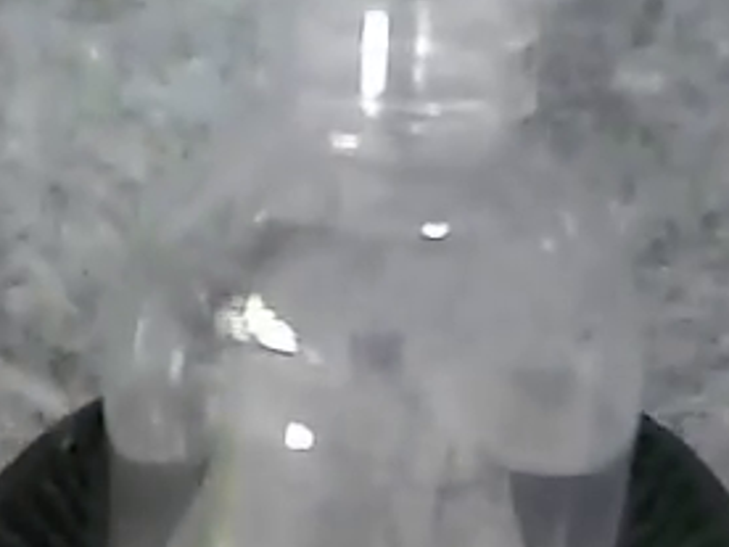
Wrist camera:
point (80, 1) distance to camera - 12.0 centimetres
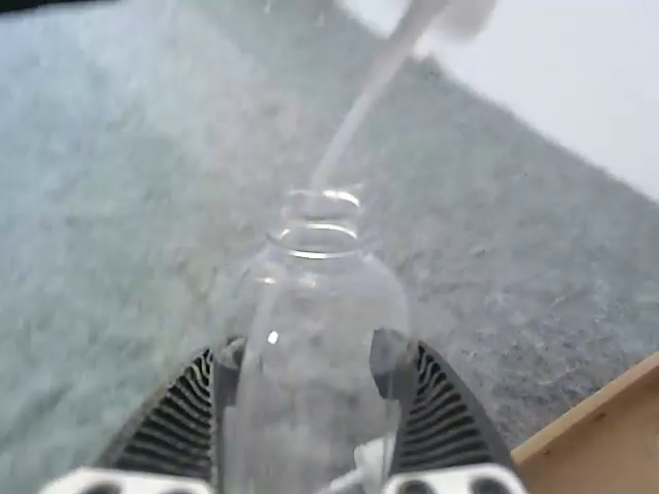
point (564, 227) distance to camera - 33.2 centimetres
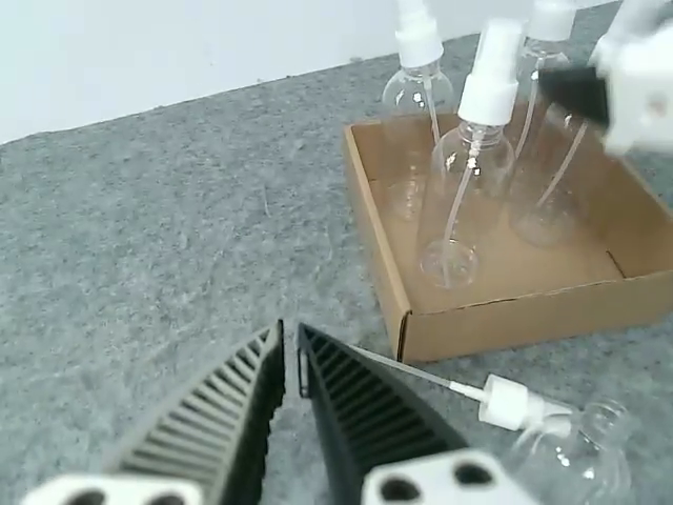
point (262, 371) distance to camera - 10.4 centimetres
